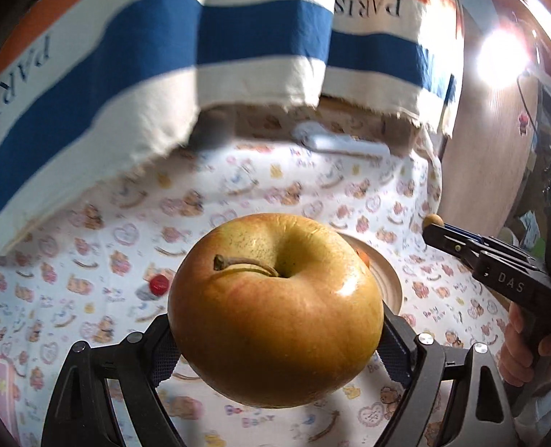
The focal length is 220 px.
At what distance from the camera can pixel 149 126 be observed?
105mm

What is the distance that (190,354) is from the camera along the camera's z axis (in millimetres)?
64

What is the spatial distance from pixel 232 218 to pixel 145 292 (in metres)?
0.149

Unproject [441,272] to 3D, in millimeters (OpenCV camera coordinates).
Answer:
(308, 88, 320)

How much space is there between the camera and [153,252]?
0.841ft

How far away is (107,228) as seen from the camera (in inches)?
8.49

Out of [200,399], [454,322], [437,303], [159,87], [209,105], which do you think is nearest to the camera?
[159,87]

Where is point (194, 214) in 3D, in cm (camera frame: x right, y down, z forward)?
(-9.9, -1.1, 25.7)

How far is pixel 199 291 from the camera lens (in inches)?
2.64

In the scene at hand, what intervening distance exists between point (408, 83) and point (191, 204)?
0.313m

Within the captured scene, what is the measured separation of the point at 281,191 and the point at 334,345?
0.241m

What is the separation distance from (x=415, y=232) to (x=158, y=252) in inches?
20.54

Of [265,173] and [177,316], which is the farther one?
[265,173]

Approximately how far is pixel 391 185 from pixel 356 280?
1.194 ft

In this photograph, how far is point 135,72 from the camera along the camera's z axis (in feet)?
0.278

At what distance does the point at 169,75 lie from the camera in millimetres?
99

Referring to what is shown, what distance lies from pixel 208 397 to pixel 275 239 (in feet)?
0.548

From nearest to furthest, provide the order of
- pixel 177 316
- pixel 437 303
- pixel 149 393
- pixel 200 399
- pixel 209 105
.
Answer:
pixel 149 393
pixel 177 316
pixel 200 399
pixel 209 105
pixel 437 303

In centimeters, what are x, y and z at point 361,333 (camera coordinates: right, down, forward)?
(2.8, 3.6, 6.3)

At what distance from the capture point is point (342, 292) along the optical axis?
68 mm

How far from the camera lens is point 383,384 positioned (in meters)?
0.158

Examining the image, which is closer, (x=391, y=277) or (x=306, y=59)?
(x=306, y=59)
